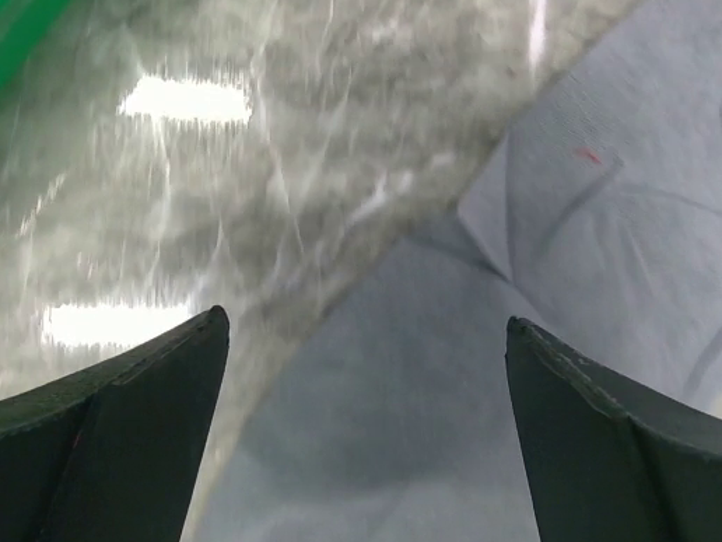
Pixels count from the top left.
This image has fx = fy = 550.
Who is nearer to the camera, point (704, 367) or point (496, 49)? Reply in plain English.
Looking at point (704, 367) and point (496, 49), the camera sits closer to point (496, 49).

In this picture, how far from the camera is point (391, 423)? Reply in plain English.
The distance from the camera to point (391, 423) is 8.2 inches.

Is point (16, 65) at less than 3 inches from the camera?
no

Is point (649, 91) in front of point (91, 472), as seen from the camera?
no

